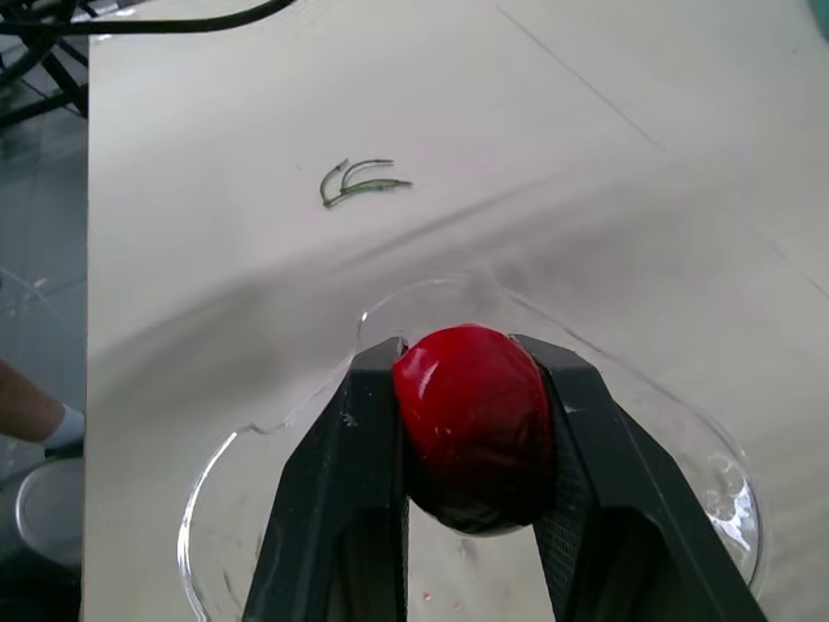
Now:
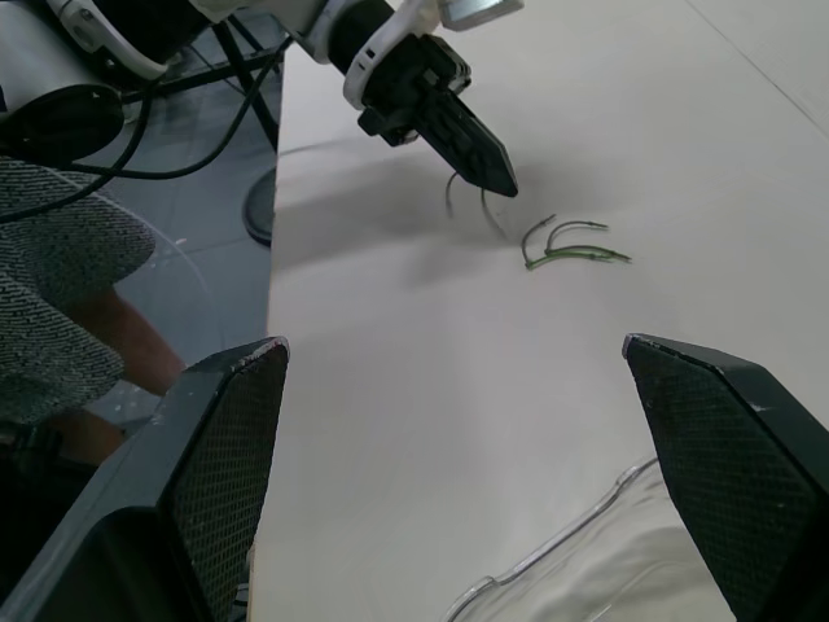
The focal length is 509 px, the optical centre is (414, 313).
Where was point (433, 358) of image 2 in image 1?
[243, 298]
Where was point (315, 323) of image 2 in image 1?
[131, 291]
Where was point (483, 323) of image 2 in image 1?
[288, 260]
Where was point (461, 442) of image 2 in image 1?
[271, 362]
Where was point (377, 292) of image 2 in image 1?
[190, 252]
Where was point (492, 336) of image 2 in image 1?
[296, 269]
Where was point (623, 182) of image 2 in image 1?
[406, 122]
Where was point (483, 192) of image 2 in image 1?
hidden
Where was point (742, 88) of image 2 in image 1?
[502, 35]
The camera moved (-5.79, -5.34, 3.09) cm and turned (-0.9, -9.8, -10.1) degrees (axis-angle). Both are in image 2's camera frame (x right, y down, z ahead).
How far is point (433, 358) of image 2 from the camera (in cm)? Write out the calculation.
Match in image 1: (243, 298)
Lens distortion: small
Without the rotation = (243, 298) rotated by (0.9, 9.8, 10.1) degrees = (341, 270)
Disparity in x = 341 − 433 = -92 px
Pixels from centre = 341 − 414 = -73 px
Depth = (focal length × move right − pixels from centre × move ahead) / disparity = (509 × (-5.79) − (-73) × 3.09) / (-92) = (-2947.11 − (-225.57)) / (-92) = -2721.54 / (-92) = 29.6 cm
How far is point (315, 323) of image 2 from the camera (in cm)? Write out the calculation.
Match in image 1: (131, 291)
Lens distortion: small
Without the rotation = (131, 291) rotated by (0.9, 9.8, 10.1) degrees = (243, 246)
Disparity in y = 246 − 323 = -77 px
Pixels from centre = 246 − 313 = -67 px
Depth = (focal length × move down − pixels from centre × move ahead) / disparity = (509 × (-5.34) − (-67) × 3.09) / (-77) = (-2718.06 − (-207.03)) / (-77) = -2511.03 / (-77) = 32.6 cm
